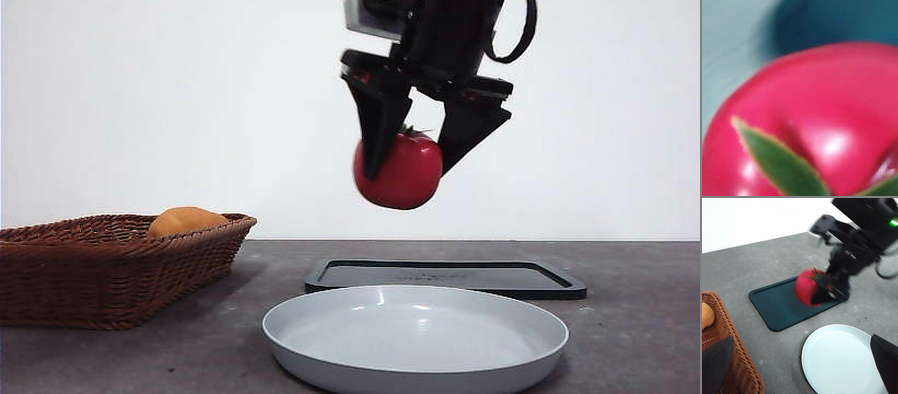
The distance of the surface at (762, 95) from the surface at (709, 188) is about 21 mm.
The distance of the surface at (726, 86) from the surface at (857, 52) is about 154 mm.
The distance of the surface at (871, 93) from the surface at (881, 33) is about 152 mm.
The photo places the surface at (881, 33) at a depth of 227 mm.
The surface at (871, 93) appears at a camera distance of 82 mm.
Comparing the surface at (762, 95) with the surface at (750, 70), the object at greater depth is the surface at (750, 70).
The camera sees the surface at (857, 52) at a depth of 88 mm.
